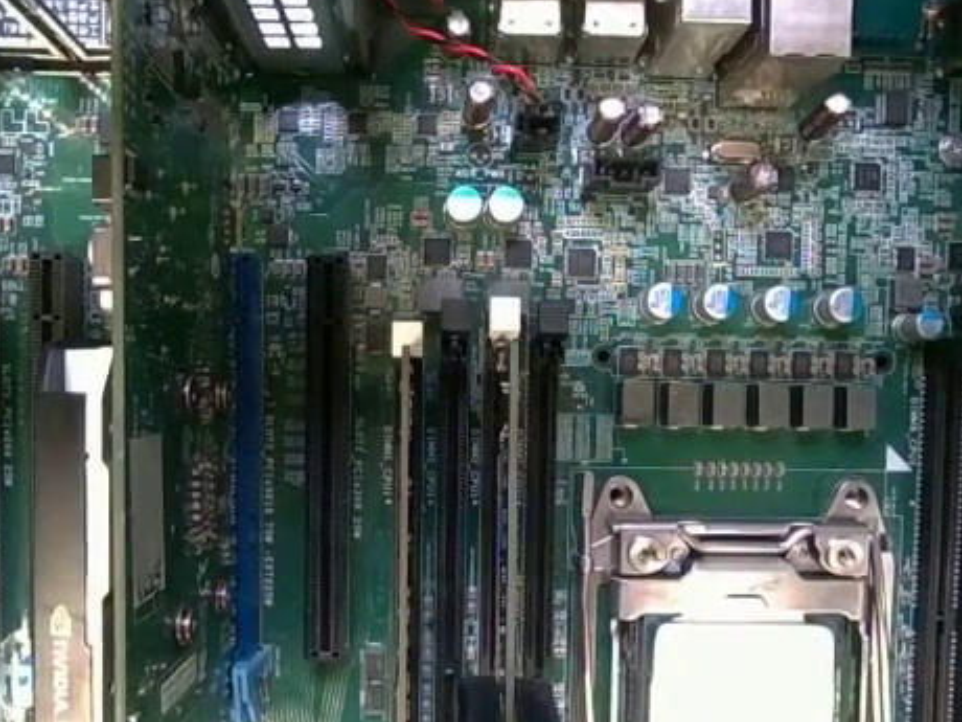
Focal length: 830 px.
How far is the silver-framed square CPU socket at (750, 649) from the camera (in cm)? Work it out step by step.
Physical size ~ 7.2 cm
Edges: (584, 649), (891, 649)
Apparent size = 891 - 584 = 307 px
Distance from the camera = focal length * physical size / apparent size = 830 * 7.2 / 307 = 19.5 cm
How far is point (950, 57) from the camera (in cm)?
18.6
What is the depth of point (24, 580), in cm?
19.0
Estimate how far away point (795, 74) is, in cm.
17.0
